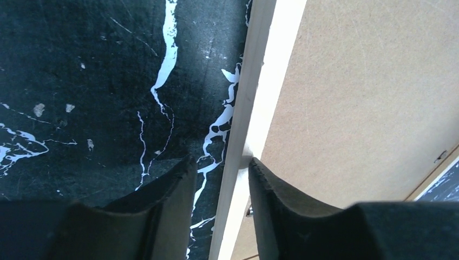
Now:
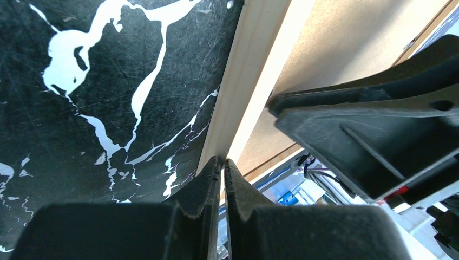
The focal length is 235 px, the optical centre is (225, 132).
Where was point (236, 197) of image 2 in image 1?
on the gripper
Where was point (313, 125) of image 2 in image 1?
hidden
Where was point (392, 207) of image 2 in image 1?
out of view
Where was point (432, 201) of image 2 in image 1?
out of view
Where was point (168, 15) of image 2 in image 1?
[206, 170]
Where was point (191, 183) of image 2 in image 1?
on the gripper
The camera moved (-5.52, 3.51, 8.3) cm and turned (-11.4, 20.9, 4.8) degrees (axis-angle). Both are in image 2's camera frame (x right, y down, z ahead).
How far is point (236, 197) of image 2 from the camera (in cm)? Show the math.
In image 1: it moves with the camera, so can't triangulate
Estimated depth ≈ 8.2 cm
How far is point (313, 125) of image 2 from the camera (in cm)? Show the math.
In image 1: hidden, so can't triangulate
Estimated depth ≈ 12.7 cm
